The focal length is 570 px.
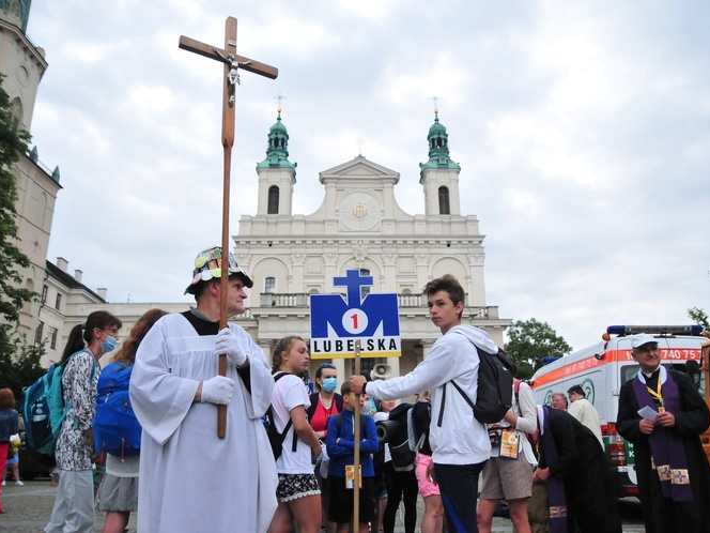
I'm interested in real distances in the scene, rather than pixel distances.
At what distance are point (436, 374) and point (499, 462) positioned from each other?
1437 millimetres

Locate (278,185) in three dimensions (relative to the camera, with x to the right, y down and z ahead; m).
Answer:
(-6.33, -6.71, 47.74)

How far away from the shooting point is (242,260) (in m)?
45.8

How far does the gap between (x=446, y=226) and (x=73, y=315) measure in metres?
31.4

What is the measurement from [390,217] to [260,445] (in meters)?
43.5

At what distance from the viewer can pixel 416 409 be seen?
584 cm

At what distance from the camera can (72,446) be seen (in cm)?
490

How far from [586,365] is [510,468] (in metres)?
6.72

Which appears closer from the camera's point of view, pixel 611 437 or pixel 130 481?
pixel 130 481

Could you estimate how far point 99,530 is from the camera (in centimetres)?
805

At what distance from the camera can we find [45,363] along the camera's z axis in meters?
40.7

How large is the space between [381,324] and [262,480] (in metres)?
2.82

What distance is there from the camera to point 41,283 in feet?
125

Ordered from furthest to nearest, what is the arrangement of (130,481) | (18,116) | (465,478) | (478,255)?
(478,255) → (18,116) → (130,481) → (465,478)

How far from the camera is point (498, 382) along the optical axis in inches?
161

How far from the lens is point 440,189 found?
48.3m

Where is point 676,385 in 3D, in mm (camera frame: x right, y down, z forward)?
(2857, 1059, 5054)

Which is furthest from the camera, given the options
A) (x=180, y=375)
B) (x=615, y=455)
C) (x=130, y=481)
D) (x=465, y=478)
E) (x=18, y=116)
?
(x=18, y=116)

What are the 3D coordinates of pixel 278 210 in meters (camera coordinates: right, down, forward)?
(-6.25, -4.60, 47.11)

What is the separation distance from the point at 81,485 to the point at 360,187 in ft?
142

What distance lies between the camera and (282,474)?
15.1 ft

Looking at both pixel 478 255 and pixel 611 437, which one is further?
pixel 478 255

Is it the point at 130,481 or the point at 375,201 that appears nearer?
the point at 130,481
